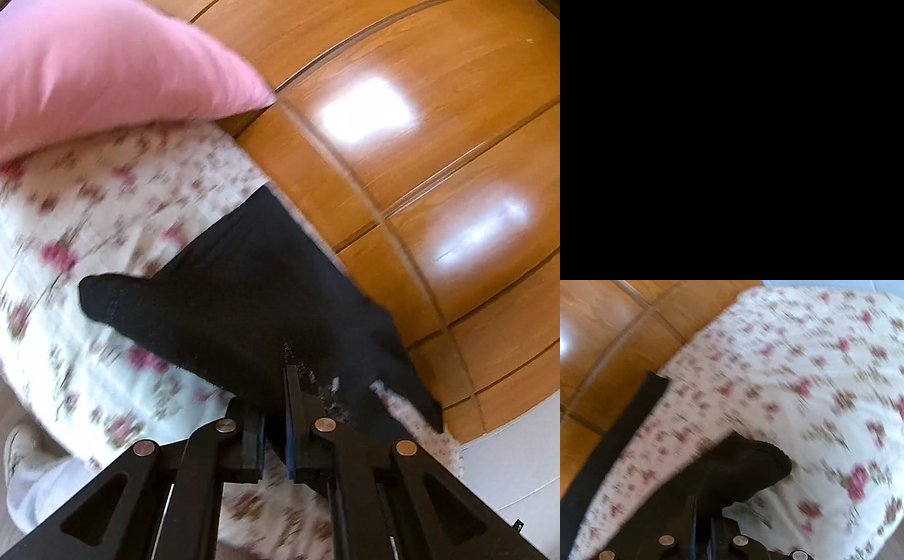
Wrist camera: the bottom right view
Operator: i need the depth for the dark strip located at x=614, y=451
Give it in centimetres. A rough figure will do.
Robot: Looks like 38 centimetres.
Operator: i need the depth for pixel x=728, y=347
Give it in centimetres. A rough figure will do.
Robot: Looks like 37 centimetres.
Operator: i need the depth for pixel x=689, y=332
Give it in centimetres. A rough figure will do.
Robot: Looks like 55 centimetres.
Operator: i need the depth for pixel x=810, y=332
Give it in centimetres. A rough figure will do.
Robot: Looks like 27 centimetres.
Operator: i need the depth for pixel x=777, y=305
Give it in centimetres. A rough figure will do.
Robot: Looks like 37 centimetres.
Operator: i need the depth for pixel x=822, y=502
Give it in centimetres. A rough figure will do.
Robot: Looks like 15 centimetres.
